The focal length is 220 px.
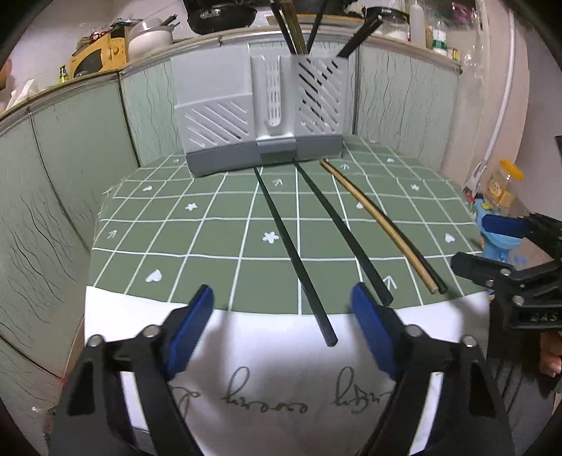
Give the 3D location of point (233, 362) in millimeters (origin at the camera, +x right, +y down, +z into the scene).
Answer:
(-29, 79, 113)

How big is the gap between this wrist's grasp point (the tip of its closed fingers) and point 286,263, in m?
0.042

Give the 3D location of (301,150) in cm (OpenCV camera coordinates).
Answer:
(2.9, -12.2, 29.9)

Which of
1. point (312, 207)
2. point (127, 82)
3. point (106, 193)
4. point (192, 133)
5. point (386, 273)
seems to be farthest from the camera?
point (127, 82)

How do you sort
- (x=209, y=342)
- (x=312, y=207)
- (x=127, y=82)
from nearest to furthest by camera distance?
(x=209, y=342) → (x=312, y=207) → (x=127, y=82)

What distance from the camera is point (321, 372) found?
0.107 metres

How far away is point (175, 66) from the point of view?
0.195m

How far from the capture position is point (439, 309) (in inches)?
5.09

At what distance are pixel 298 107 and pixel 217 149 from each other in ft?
0.405

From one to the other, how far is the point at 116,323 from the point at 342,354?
16.9 cm

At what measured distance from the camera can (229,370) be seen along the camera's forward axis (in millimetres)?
108

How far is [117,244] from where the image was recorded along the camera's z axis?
19.0 cm

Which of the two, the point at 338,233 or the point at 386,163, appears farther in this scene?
the point at 386,163

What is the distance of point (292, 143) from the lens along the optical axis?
28.2 cm

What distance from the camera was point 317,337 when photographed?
0.125 meters

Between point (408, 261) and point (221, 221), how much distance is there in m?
0.182

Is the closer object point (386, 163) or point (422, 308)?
point (422, 308)

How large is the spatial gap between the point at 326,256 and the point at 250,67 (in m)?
0.241

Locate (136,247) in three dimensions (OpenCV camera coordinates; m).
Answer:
(-0.150, 0.014, 0.188)

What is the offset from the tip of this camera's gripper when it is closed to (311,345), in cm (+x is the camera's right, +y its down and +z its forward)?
(1.9, 3.5, -0.9)

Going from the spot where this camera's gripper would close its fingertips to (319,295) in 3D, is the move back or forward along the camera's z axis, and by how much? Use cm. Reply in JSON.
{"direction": "forward", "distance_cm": 1.9}

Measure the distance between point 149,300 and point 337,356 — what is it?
144 mm

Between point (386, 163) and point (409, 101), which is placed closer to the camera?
point (386, 163)

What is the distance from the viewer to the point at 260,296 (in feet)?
0.493

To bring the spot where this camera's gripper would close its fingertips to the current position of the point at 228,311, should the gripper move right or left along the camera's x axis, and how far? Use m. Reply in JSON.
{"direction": "left", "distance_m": 0.037}

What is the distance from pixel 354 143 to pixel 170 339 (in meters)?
0.435

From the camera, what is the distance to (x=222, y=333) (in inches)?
5.04
